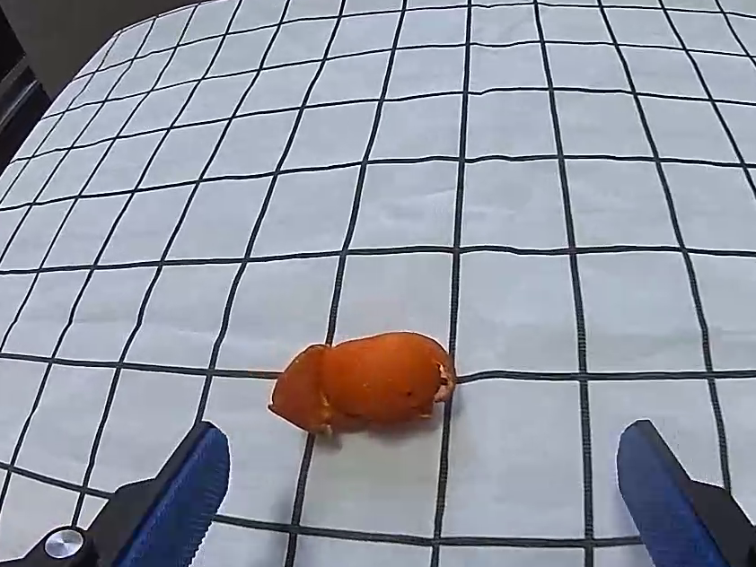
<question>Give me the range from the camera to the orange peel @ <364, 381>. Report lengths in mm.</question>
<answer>roughly 139 millimetres</answer>
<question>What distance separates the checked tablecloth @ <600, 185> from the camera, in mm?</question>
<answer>roughly 196 millimetres</answer>
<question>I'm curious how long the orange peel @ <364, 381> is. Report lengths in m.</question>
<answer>roughly 0.049 metres</answer>
